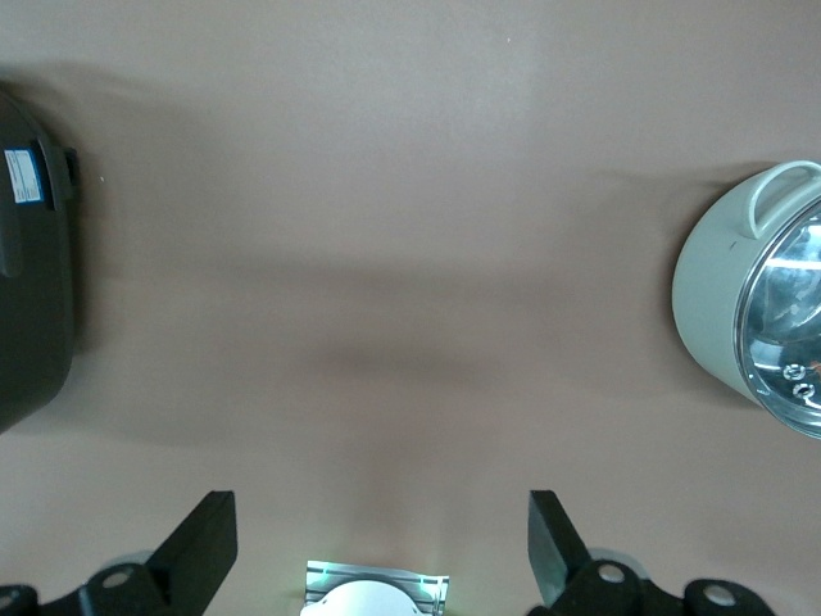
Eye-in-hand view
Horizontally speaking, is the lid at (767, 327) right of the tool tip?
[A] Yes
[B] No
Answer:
A
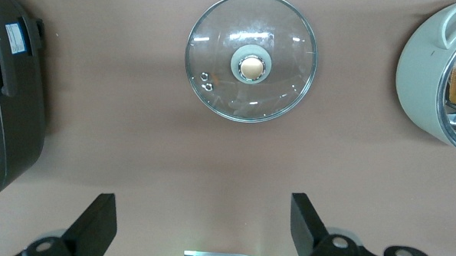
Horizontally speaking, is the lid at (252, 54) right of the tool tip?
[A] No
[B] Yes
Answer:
B
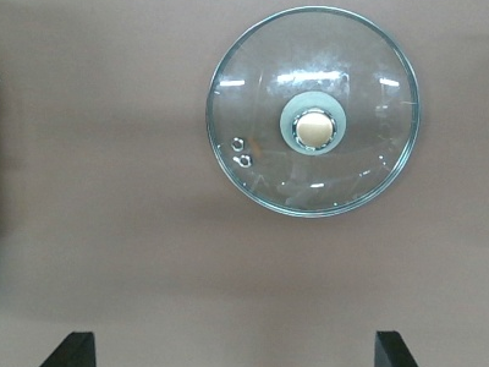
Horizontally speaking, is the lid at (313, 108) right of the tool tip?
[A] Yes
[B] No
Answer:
A
